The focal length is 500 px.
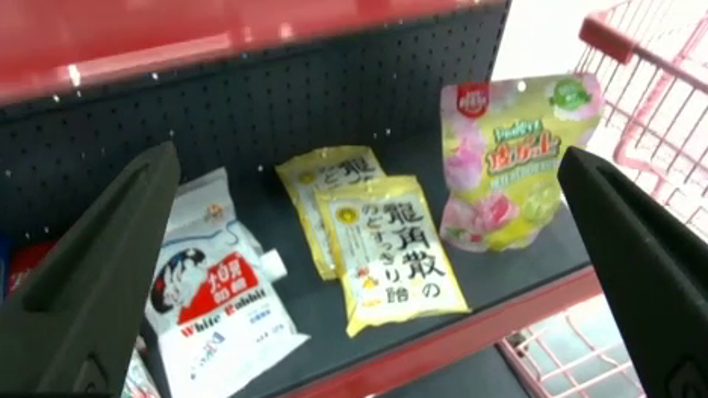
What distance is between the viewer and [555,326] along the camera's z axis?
1030 millimetres

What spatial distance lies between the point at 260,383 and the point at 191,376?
66 millimetres

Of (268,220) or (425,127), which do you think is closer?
(268,220)

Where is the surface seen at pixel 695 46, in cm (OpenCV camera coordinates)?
(54.8, -24.6, 80.7)

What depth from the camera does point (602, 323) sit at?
1.057 metres

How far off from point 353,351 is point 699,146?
0.418 m

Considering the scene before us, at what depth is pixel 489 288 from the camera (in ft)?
1.871

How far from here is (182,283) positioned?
0.500 meters

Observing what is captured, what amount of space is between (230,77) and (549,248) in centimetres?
42.8

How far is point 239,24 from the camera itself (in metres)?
0.177

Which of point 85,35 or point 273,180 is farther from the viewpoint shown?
point 273,180

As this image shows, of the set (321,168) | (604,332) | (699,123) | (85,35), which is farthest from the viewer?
(604,332)

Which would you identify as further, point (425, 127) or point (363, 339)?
point (425, 127)

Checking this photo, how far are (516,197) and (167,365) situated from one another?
0.401 metres

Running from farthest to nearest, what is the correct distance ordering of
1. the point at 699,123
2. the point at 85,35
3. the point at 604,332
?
the point at 604,332 > the point at 699,123 > the point at 85,35

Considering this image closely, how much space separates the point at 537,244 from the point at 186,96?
449 millimetres

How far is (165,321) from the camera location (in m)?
0.482

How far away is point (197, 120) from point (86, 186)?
0.151m

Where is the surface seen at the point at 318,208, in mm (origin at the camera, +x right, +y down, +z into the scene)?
(-43, 11, 600)

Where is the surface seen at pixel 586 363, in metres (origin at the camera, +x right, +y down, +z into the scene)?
(0.444, 0.316, 0.976)

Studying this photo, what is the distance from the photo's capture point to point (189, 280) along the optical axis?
0.504 meters

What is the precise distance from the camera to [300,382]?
19.28 inches

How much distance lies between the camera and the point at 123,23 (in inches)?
6.43
